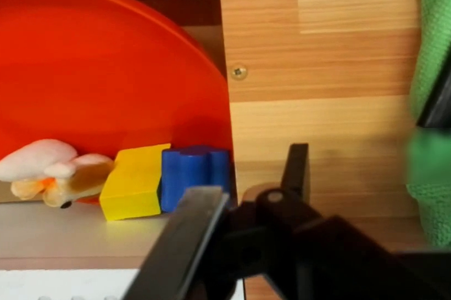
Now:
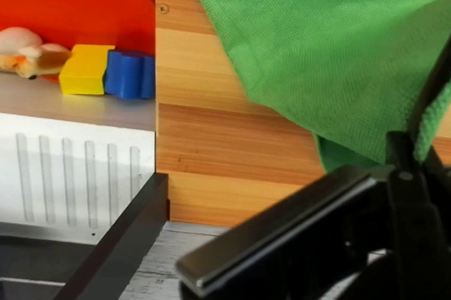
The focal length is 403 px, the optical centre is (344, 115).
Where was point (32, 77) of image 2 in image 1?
[65, 205]
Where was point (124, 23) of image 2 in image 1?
[181, 111]
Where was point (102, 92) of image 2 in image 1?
[158, 211]
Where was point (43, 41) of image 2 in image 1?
[77, 153]
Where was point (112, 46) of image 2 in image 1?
[167, 145]
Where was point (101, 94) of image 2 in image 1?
[157, 213]
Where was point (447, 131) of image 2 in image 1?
out of view
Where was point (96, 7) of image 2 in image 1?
[143, 94]
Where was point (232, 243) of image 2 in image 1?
on the gripper
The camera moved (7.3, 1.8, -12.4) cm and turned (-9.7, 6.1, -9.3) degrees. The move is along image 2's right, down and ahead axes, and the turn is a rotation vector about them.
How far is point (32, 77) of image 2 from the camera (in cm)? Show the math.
Same point in image 1: (65, 205)
Lens distortion: small
Corrected for the turn = (65, 205) rotated by (9.7, -6.1, 9.3) degrees = (-5, 87)
Parallax in x = -5 - 32 = -37 px
Pixels from centre = -5 - 344 = -349 px
Depth = (focal length * move right - pixels from centre * move ahead) / parallax = (403 * 7.3 - (-349) * (-12.4)) / (-37) = (2941.9 - 4327.6) / (-37) = -1385.7 / (-37) = 37.5 cm
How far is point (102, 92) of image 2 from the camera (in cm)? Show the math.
Same point in image 1: (158, 211)
Lens distortion: small
Corrected for the turn = (158, 211) rotated by (9.7, -6.1, 9.3) degrees = (99, 109)
Parallax in y = 109 - 92 = 17 px
Pixels from centre = 109 - 115 = -6 px
Depth = (focal length * move down - pixels from centre * move ahead) / parallax = (403 * 1.8 - (-6) * (-12.4)) / 17 = (725.4 - 74.4) / 17 = 651 / 17 = 38.3 cm
